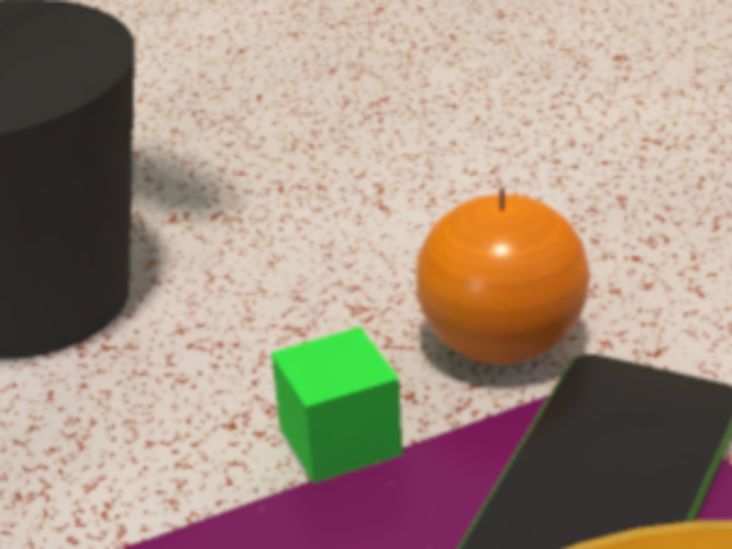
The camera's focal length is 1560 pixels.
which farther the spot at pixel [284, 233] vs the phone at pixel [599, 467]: spot at pixel [284, 233]
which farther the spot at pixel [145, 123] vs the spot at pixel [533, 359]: spot at pixel [145, 123]
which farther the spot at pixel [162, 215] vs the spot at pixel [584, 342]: spot at pixel [162, 215]
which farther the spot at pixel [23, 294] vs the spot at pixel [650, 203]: spot at pixel [650, 203]
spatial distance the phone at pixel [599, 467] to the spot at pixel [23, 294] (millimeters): 258
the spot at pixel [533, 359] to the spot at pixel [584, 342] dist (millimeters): 26
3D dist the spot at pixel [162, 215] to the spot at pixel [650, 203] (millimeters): 246
